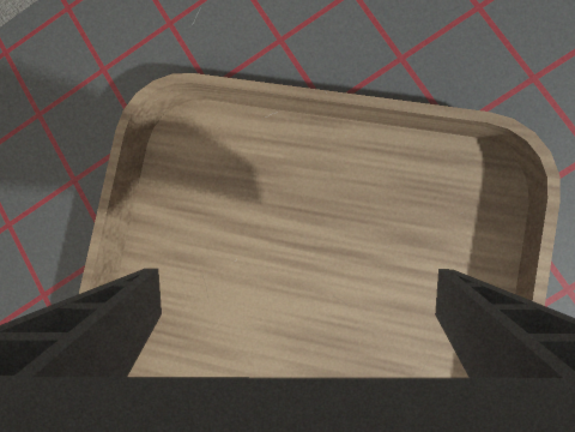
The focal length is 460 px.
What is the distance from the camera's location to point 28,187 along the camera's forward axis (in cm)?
26.8

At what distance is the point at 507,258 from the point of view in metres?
0.216

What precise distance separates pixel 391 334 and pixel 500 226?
0.074m

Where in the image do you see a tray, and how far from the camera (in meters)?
(315, 225), 0.234 meters

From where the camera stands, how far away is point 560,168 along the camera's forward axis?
21.9cm

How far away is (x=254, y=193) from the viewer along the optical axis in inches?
9.50

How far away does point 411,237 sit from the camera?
225 millimetres

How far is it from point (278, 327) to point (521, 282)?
0.383 ft

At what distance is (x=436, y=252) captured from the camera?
0.729 ft

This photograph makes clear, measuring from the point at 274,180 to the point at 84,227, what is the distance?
11.1cm

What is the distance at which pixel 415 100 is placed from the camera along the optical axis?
0.770 feet

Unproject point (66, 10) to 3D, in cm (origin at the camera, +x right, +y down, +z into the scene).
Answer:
(-13.0, -12.1, 27.6)

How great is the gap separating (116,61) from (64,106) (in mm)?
40

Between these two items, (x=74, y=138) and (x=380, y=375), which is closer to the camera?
(x=380, y=375)

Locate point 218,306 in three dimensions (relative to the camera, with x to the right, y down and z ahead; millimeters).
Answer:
(-35, 47, 238)

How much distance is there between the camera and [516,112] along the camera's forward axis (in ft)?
0.739

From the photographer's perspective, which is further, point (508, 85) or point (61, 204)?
point (61, 204)
